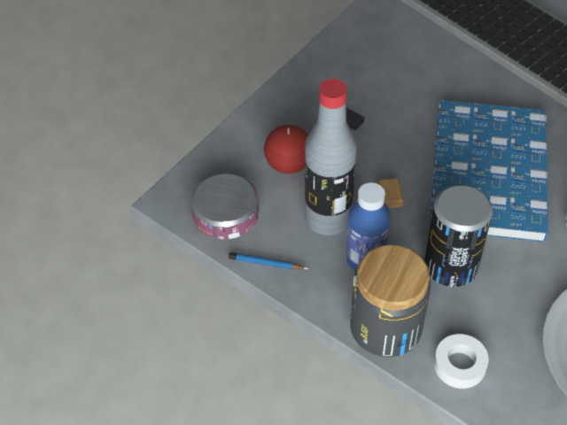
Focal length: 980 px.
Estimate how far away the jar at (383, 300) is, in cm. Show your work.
Real size ≈ 8.2 cm
Opposite edges: (351, 298), (427, 303)
Size in the image = √((427 − 351)² + (303 − 298)²) = 76 px
Distance from the camera = focal length × real size / size in the image = 980 × 8.2 / 76 = 105.7 cm
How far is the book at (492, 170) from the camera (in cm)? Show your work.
Real size ≈ 14.5 cm
Opposite edges: (434, 166), (547, 175)
Size in the image = √((547 − 434)² + (175 − 166)²) = 113 px
Distance from the camera = focal length × real size / size in the image = 980 × 14.5 / 113 = 125.8 cm
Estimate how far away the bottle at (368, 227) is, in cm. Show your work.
Real size ≈ 4.6 cm
Opposite edges: (348, 225), (388, 229)
Size in the image = √((388 − 348)² + (229 − 225)²) = 40 px
Distance from the camera = focal length × real size / size in the image = 980 × 4.6 / 40 = 112.7 cm
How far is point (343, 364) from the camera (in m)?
1.907
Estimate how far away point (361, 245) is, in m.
1.152
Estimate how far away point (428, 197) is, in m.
1.268
